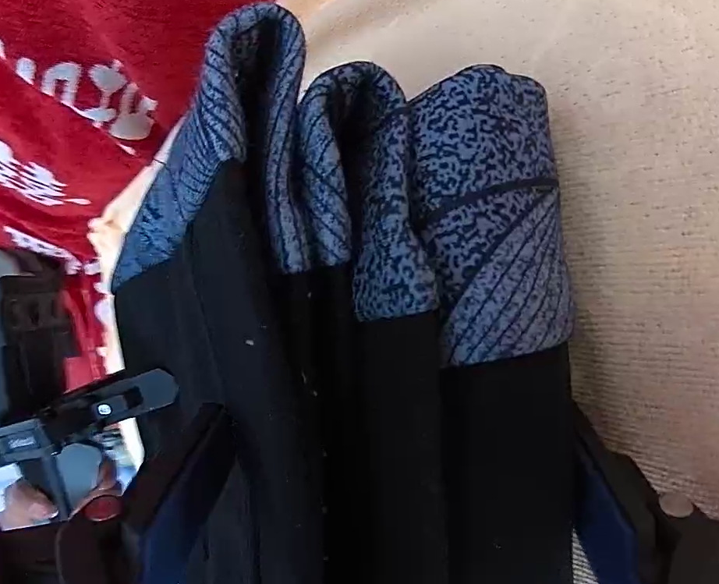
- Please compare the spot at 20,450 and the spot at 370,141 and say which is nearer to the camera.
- the spot at 370,141
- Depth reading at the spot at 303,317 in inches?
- 3.8 inches
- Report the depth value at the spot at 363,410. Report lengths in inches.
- 3.7 inches
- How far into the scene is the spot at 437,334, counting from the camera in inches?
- 3.6 inches
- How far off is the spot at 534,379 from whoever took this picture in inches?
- 3.6 inches
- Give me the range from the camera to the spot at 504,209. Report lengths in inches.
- 3.5 inches
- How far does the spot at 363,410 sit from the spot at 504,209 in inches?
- 1.9 inches
